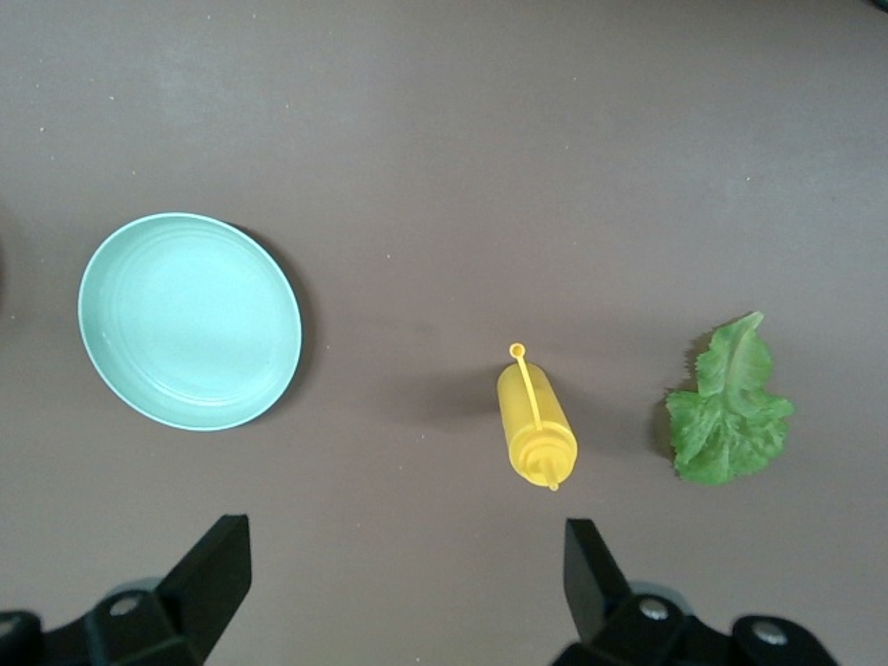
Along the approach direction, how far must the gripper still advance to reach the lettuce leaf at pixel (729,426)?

334 millimeters along the approach axis.

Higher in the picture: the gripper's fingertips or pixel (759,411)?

In the picture, pixel (759,411) appears higher than the gripper's fingertips.

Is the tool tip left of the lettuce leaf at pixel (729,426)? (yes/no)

Yes.

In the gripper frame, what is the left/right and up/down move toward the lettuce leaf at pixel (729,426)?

Move the gripper 281 millimeters to the right and 66 millimeters down.

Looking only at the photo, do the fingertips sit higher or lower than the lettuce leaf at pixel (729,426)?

In the photo, the fingertips appear lower than the lettuce leaf at pixel (729,426).

